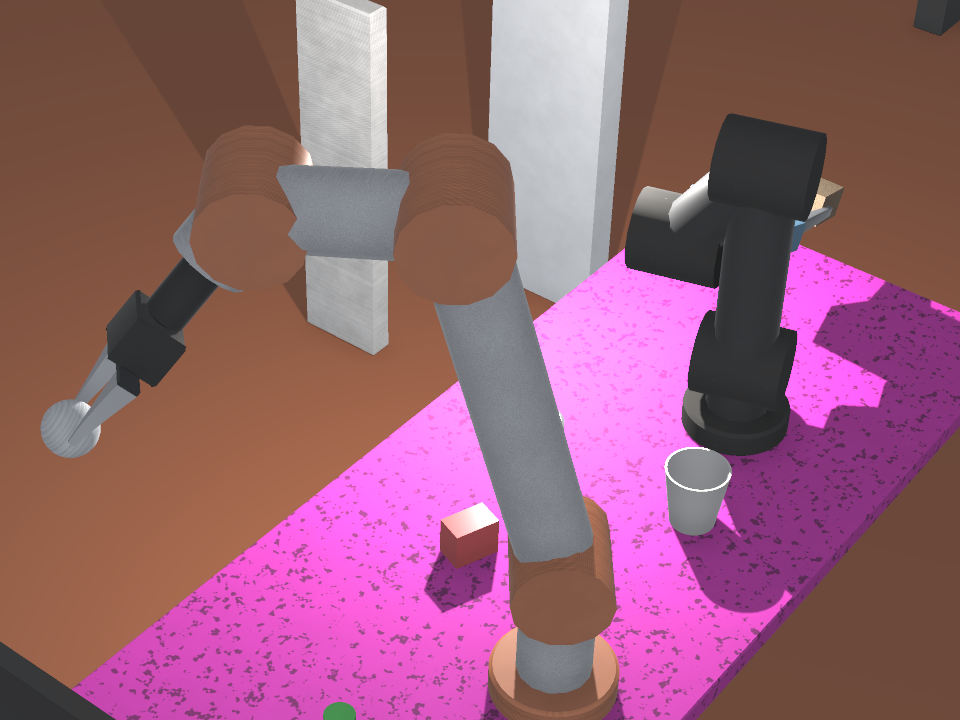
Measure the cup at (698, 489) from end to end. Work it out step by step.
Actual size ≈ 10.3 cm
Endpoints: (698, 447), (698, 534)
Apparent size = 534 - 447 = 87 px
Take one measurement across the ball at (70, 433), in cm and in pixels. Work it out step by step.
Actual size ≈ 5.5 cm
Endpoints: (55, 403), (82, 454)
Apparent size = √((82 - 55)² + (454 - 403)²) = 58 px
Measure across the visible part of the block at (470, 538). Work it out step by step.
Actual size ≈ 5.9 cm
Endpoints: (460, 512), (479, 558)
Apparent size = √((479 - 460)² + (558 - 512)²) = 50 px
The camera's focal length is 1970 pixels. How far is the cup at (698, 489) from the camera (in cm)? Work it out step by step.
Depth = focal length · actual size / apparent size = 1970 · 10.3 / 87 = 233.2 cm
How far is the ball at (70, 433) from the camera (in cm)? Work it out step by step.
Depth = focal length · actual size / apparent size = 1970 · 5.5 / 58 = 186.8 cm
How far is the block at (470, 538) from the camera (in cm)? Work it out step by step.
Depth = focal length · actual size / apparent size = 1970 · 5.9 / 50 = 232.5 cm
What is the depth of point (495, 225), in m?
1.689
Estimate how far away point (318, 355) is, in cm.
360.6
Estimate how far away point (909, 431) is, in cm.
249.0
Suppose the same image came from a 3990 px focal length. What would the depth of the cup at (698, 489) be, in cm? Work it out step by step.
Depth = focal length · actual size / apparent size = 3990 · 10.3 / 87 = 472.4 cm
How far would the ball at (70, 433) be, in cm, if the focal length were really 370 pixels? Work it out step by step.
Depth = focal length · actual size / apparent size = 370 · 5.5 / 58 = 35.1 cm
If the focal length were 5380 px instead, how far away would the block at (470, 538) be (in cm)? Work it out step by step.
Depth = focal length · actual size / apparent size = 5380 · 5.9 / 50 = 634.8 cm
